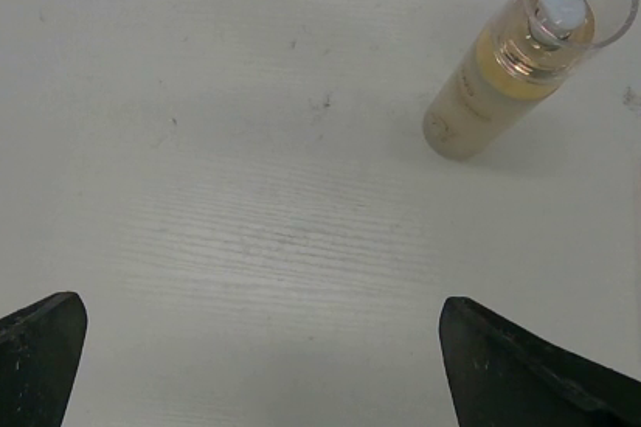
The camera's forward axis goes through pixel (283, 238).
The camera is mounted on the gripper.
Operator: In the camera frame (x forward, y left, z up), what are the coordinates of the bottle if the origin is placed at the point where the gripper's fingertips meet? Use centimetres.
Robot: (7.1, -11.2, 10.2)
